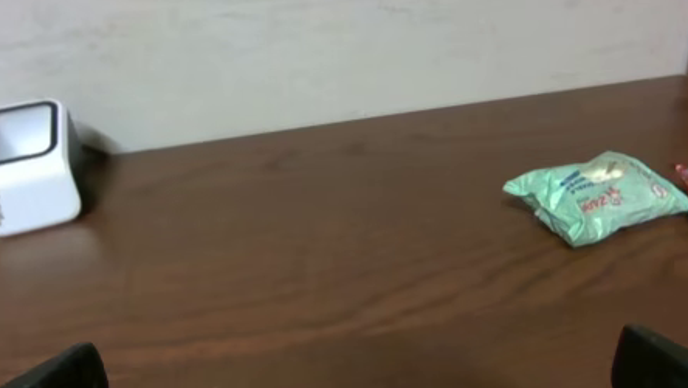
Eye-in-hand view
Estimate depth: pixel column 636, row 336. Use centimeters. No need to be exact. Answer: 9 cm
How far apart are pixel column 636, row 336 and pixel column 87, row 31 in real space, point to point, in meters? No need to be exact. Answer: 0.58 m
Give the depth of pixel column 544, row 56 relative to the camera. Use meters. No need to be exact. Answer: 0.62 m
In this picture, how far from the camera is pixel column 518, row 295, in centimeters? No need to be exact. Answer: 34 cm
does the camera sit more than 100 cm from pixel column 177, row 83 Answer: Nope
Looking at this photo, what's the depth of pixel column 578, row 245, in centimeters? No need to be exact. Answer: 38 cm
